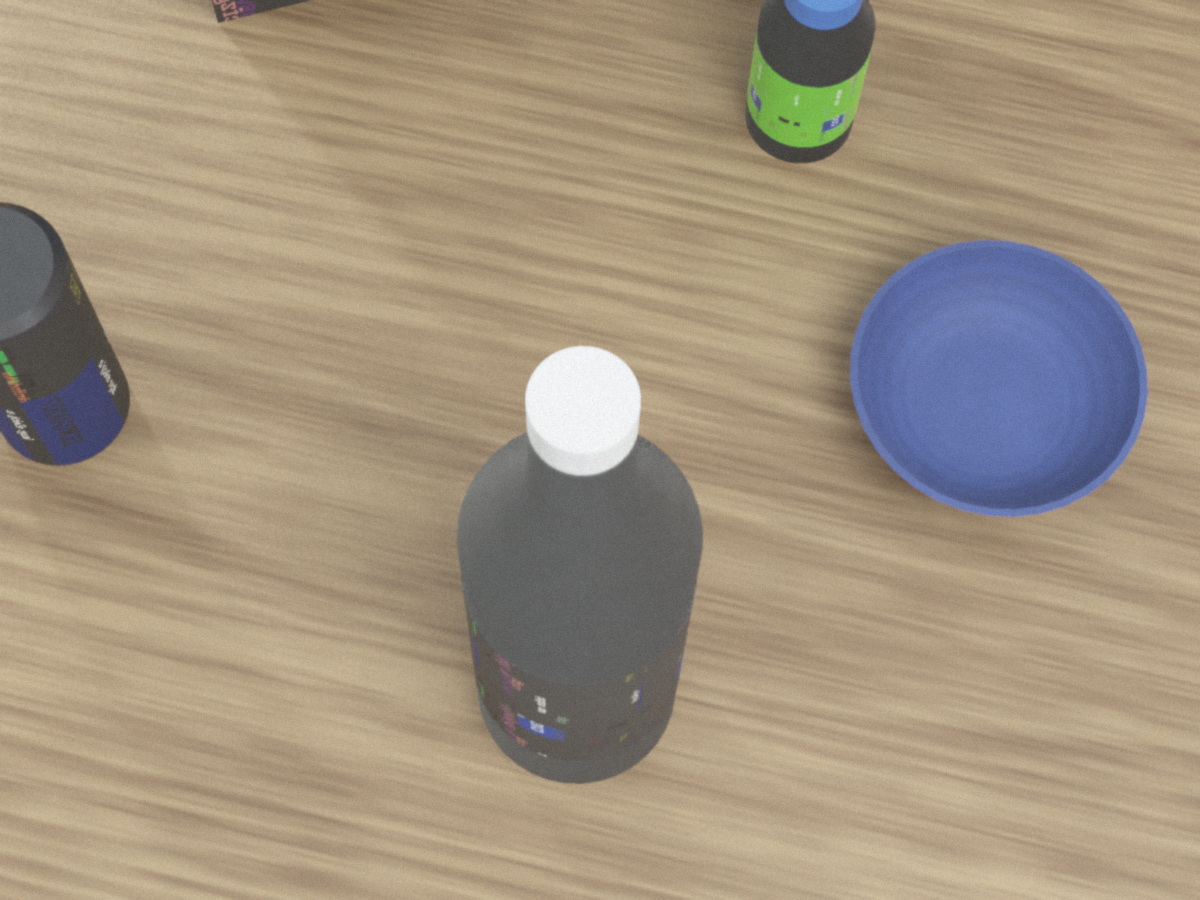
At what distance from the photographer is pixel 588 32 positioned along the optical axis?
0.99m

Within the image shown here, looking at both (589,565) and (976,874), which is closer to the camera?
(589,565)

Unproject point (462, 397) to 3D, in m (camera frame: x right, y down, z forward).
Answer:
(-0.055, -0.021, 0.936)

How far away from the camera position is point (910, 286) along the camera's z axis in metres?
0.93

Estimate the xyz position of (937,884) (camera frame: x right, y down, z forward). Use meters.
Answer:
(0.126, 0.162, 0.872)

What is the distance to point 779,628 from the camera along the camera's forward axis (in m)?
0.91

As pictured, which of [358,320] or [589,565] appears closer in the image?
[589,565]

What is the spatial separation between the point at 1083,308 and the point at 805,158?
5.14 inches

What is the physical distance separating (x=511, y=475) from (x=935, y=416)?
0.29m

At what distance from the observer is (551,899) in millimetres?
868

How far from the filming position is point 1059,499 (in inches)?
35.24

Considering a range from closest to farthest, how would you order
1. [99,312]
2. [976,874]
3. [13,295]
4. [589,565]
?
[589,565] < [13,295] < [976,874] < [99,312]

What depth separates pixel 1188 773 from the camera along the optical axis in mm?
888

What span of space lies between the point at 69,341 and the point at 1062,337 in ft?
1.28

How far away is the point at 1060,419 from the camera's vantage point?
932 mm

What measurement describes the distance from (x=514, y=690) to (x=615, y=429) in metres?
0.19

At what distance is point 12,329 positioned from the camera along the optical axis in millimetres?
801
